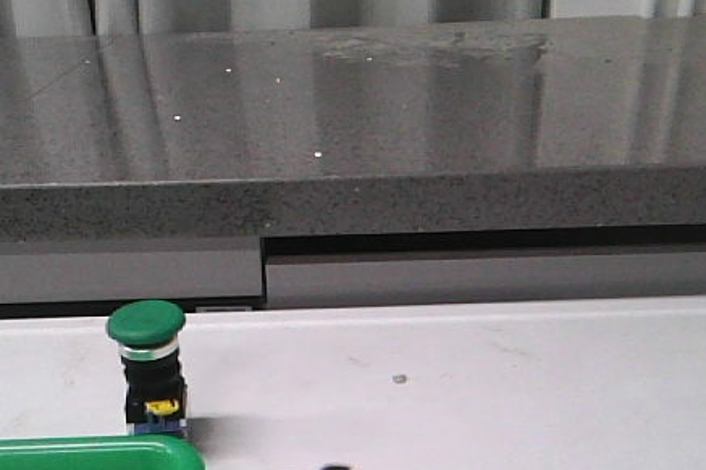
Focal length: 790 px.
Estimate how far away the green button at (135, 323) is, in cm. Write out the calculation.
Real size ≈ 3.7 cm
Endpoints: (107, 323), (183, 323)
Size in pixels = 183 - 107 = 76 px
Depth = focal length * real size / size in pixels = 790 * 3.7 / 76 = 38.5 cm
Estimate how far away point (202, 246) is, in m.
0.544
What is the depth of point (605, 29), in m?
0.950
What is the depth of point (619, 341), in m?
0.508
